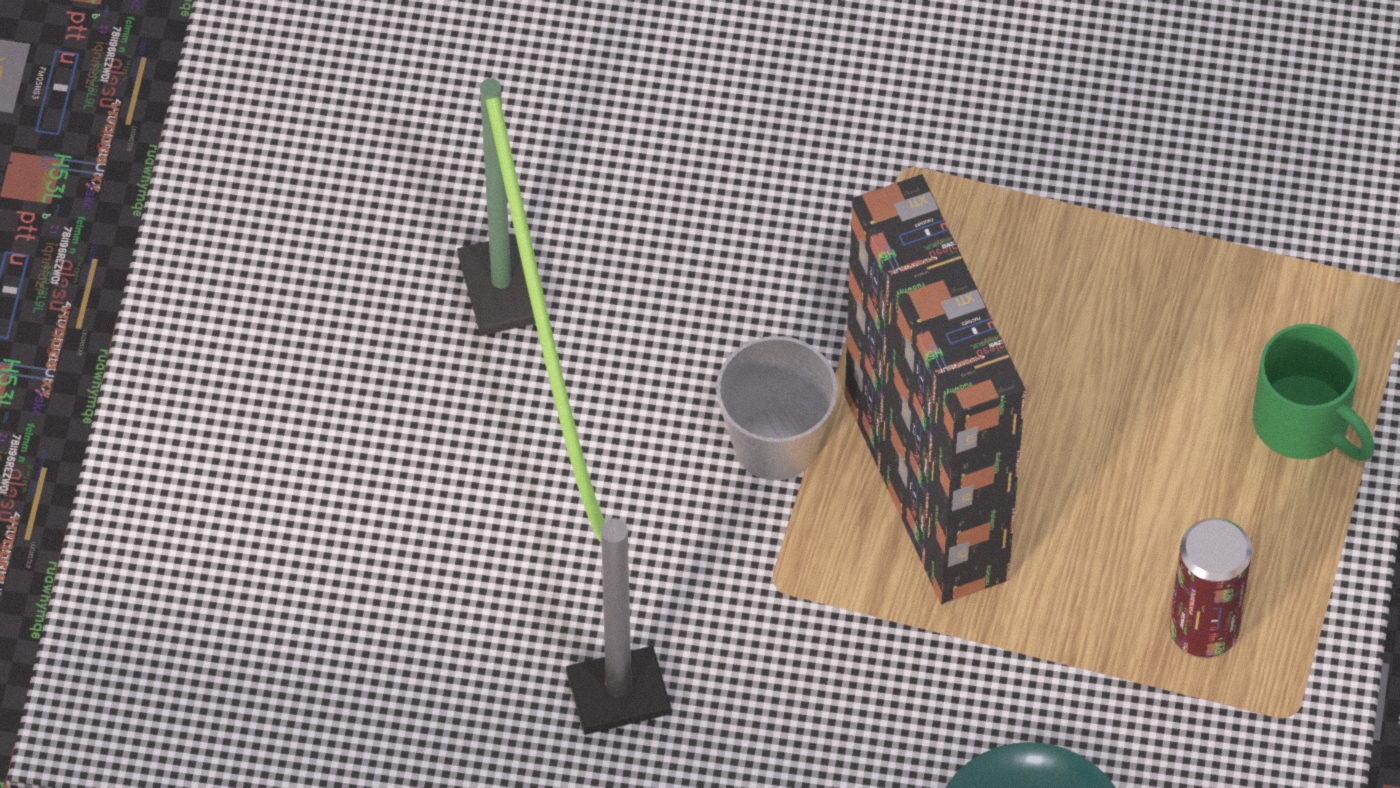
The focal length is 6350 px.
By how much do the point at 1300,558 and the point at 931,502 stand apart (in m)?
0.31

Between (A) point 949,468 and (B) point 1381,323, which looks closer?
(A) point 949,468

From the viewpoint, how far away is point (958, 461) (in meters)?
4.62

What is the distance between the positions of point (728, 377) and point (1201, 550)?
1.305 feet

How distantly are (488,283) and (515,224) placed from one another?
9.50 inches

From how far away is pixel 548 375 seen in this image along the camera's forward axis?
470.6 cm

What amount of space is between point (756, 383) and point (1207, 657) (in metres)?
0.41

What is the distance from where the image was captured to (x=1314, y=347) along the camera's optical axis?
4871mm

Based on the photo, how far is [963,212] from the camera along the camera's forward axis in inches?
196.39

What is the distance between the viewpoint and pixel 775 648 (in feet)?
15.75

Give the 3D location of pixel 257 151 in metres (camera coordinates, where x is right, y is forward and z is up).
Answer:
(-0.350, 5.017, 0.192)

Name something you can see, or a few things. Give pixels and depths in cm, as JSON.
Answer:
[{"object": "mug", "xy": [1309, 395], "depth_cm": 490.3}, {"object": "box", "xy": [932, 388], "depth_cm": 459.9}]

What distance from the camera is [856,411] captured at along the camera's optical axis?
4882 millimetres

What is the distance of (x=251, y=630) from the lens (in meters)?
4.81

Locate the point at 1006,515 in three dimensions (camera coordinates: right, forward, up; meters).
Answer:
(0.228, 4.731, -0.091)

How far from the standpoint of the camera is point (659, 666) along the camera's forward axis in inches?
188.18
